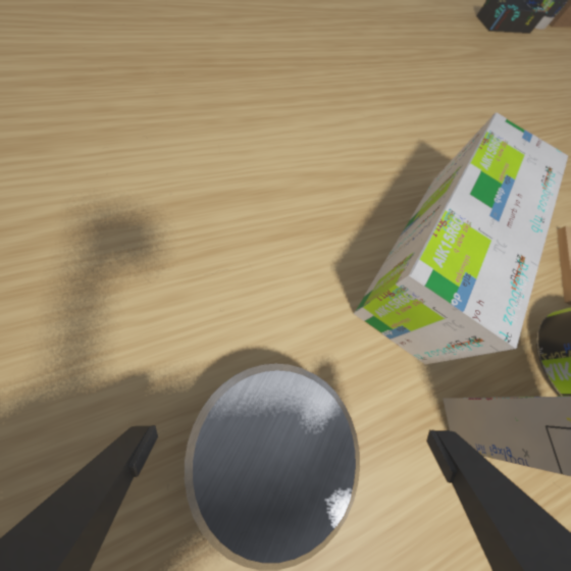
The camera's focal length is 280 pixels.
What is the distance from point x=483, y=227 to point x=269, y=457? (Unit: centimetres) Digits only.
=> 16.9
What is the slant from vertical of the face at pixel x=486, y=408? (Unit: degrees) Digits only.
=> 0
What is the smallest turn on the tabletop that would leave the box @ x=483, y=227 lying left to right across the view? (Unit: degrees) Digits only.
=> 55
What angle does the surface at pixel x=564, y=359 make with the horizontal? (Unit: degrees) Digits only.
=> 90
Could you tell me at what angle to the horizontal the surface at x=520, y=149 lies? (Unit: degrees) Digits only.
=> 0
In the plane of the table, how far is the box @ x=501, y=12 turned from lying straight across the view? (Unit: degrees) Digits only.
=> 17
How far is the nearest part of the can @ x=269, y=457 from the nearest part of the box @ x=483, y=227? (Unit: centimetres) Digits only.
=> 5.9
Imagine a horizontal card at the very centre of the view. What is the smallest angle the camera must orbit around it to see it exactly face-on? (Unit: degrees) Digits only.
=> 24
